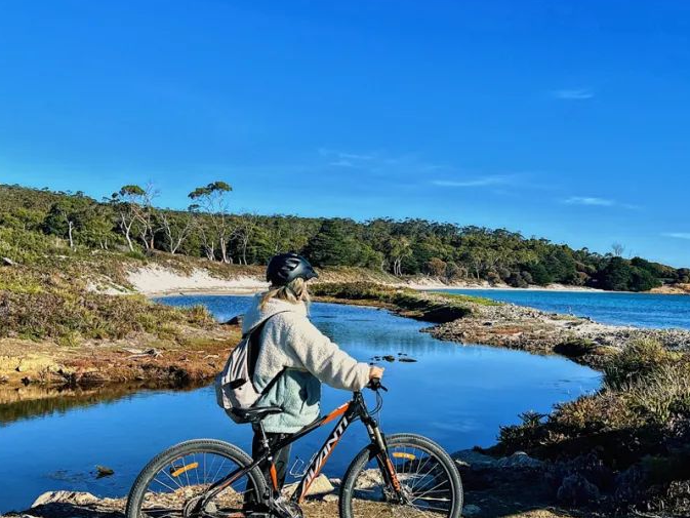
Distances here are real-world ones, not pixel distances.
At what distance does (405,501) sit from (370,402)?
1217cm

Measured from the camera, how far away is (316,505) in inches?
249

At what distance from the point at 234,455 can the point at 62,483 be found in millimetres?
6269

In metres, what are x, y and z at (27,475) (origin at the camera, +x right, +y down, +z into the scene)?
(-4.62, 3.17, 10.22)

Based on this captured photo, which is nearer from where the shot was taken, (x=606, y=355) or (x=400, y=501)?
(x=400, y=501)

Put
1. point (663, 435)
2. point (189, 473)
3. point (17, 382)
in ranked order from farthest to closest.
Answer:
point (17, 382), point (663, 435), point (189, 473)

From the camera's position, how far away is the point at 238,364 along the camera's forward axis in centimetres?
472

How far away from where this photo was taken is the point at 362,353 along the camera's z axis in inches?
1099

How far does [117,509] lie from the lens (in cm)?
626

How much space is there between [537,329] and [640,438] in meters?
31.4

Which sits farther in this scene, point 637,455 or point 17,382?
point 17,382

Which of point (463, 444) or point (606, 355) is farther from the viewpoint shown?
point (606, 355)

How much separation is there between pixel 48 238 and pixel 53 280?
4624 cm

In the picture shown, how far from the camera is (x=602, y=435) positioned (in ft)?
28.6

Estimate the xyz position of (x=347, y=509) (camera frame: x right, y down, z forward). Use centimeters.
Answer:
(2, 178, 484)

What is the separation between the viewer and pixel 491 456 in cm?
1021

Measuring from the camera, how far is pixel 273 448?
4.78 m

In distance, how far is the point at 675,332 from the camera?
37.2 metres

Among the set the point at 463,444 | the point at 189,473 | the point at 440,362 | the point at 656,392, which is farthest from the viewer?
the point at 440,362

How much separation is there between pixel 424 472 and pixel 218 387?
5.37 feet

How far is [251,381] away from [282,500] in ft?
2.86

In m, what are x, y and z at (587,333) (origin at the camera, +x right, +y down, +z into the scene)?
(13.07, 4.05, 36.35)

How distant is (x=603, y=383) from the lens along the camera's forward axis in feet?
61.0
